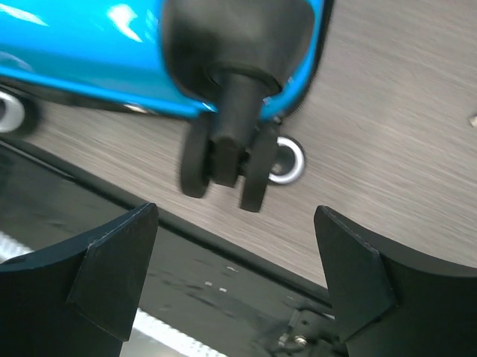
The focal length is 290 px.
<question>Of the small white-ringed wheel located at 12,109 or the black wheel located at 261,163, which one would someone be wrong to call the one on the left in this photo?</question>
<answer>the black wheel</answer>
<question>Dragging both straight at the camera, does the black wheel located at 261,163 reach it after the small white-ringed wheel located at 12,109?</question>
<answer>no</answer>
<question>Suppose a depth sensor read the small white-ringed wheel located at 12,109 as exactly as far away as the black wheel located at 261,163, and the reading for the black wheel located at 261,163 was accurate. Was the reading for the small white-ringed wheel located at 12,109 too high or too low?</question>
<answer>too low</answer>
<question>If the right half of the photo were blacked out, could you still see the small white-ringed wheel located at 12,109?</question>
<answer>yes</answer>
